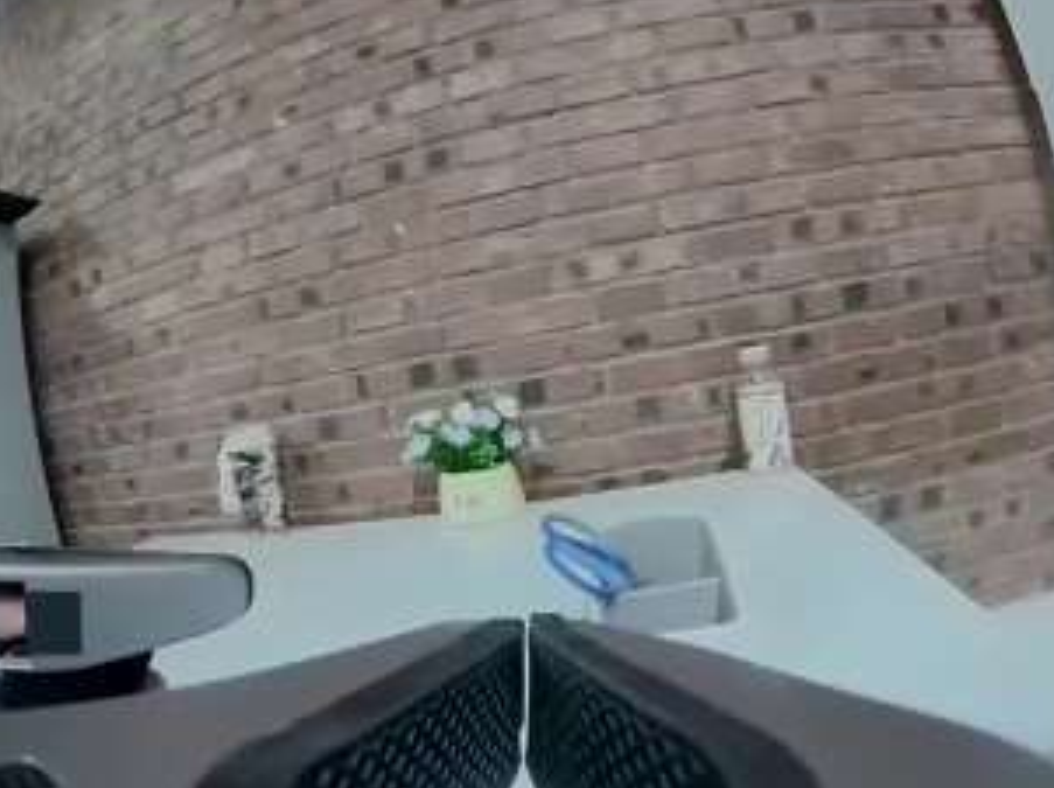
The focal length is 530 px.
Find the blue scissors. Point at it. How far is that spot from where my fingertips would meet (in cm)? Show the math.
Where the fingertips would meet: pixel (497, 605), depth ≈ 10.7 cm
Blue scissors: pixel (576, 555), depth ≈ 34.0 cm
Ahead = object depth - fingertip depth = 34.0 - 10.7 = 23.3 cm
Right of the fingertips ≈ 3.7 cm
Down from the fingertips ≈ 7.9 cm
Straight-line distance = sqrt(ahead^2 + right^2 + down^2) = sqrt(23.3^2 + 3.7^2 + 7.9^2) = 24.9 cm
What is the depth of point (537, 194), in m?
0.808
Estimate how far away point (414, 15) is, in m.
0.824
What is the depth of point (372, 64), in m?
0.840
